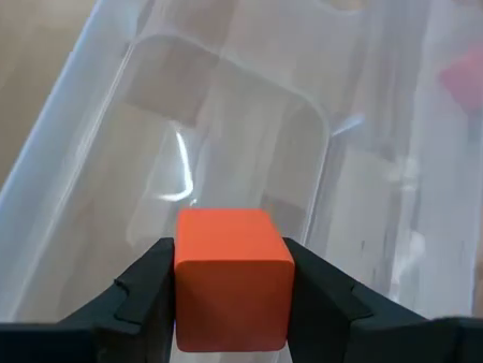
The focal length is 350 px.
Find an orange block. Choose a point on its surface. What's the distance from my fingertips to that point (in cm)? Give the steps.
Where the fingertips would meet: at (228, 257), depth ≈ 11.0 cm
Orange block: at (232, 257), depth ≈ 8.2 cm
Forward = object depth - fingertip depth = 8.2 - 11.0 = -2.8 cm
Right of the fingertips ≈ -0.1 cm
Down from the fingertips ≈ -0.5 cm
Straight-line distance = √(forward² + right² + down²) = √((-2.8)² + (-0.1)² + (-0.5)²) = 2.8 cm
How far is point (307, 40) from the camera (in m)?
0.21
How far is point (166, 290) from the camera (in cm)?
8.0
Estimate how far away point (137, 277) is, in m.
0.08
